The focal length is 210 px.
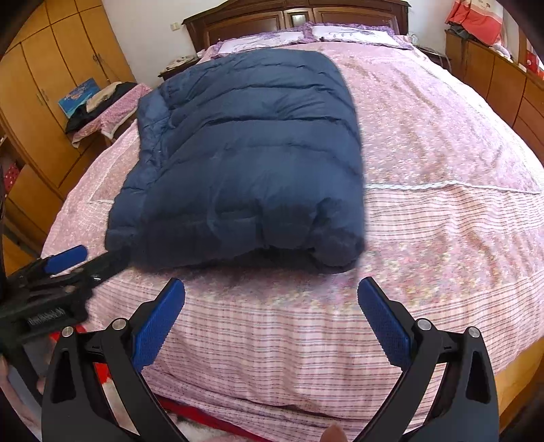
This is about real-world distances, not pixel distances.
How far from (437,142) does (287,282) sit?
406 millimetres

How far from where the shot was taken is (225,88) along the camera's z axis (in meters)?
0.197

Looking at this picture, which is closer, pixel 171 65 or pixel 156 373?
pixel 156 373

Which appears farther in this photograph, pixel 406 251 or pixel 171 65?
pixel 171 65

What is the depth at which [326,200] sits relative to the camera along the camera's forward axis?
140 millimetres

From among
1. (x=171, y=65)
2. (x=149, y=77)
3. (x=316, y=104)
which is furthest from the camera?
(x=149, y=77)

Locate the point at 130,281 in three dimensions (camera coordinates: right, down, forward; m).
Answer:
(-0.205, 0.084, 0.250)

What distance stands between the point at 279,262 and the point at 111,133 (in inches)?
63.46

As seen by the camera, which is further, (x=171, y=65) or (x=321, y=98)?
(x=171, y=65)

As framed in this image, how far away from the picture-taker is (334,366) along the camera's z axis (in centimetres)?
15.8

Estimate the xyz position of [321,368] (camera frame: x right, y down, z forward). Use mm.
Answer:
(47, 135, 159)

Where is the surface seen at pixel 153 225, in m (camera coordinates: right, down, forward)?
(-0.109, 0.002, 0.173)

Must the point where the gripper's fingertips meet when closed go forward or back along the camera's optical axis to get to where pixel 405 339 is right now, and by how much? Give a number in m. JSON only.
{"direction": "back", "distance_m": 0.071}

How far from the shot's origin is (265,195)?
0.140 metres

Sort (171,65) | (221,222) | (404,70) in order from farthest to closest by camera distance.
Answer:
(171,65)
(404,70)
(221,222)

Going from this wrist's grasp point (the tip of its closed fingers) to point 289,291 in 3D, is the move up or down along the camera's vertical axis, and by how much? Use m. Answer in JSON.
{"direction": "down", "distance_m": 0.034}

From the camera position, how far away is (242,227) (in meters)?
0.149

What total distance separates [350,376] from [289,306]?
0.097 metres

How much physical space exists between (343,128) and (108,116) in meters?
1.649

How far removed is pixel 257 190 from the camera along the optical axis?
0.460 ft

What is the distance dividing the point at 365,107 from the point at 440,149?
206 millimetres

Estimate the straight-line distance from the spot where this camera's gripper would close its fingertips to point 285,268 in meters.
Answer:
0.094

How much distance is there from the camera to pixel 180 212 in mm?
159

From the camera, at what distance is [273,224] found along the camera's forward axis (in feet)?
0.477

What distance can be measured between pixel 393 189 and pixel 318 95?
0.172 meters

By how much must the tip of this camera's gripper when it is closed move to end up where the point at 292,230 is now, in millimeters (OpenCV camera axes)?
(14, -31, 18)

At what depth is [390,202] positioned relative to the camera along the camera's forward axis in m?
0.253
